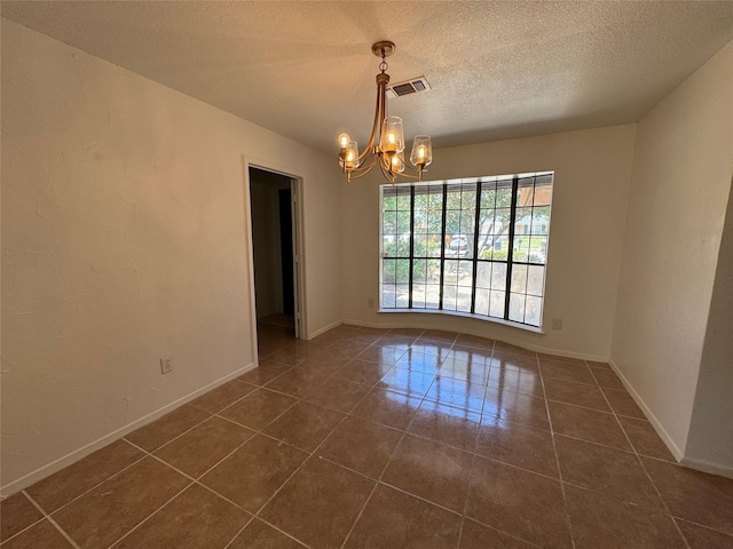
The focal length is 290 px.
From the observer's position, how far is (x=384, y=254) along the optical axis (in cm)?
432

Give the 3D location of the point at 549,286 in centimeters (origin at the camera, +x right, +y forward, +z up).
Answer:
(205, 326, -14)

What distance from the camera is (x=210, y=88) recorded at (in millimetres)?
2137

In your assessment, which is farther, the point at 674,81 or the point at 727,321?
the point at 674,81

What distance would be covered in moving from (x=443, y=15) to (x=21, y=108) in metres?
2.21

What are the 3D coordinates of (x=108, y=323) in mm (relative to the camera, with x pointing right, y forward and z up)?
(-1685, 1895, -318)

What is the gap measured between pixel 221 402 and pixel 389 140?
240 cm

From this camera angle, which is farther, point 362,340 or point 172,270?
point 362,340

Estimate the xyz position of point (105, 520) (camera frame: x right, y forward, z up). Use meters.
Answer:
(-1.27, 1.42, -1.20)

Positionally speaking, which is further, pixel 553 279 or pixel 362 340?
pixel 362 340

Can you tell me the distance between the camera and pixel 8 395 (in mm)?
1530

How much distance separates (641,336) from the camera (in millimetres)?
2389

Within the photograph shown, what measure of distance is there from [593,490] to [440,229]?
10.2 ft

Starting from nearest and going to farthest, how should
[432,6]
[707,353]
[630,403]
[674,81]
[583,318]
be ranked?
1. [432,6]
2. [707,353]
3. [674,81]
4. [630,403]
5. [583,318]

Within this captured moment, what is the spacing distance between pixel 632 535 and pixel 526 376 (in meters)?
1.54

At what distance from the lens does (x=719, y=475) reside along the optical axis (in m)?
1.67

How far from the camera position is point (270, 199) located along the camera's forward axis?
511 cm

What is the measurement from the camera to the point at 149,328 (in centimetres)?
211

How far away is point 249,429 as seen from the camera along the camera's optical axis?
6.84ft

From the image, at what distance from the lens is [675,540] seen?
1.32 meters

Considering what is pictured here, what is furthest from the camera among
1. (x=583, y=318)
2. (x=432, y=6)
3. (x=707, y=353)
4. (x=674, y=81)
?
(x=583, y=318)

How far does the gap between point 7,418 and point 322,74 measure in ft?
8.76

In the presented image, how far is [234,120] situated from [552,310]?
3810mm
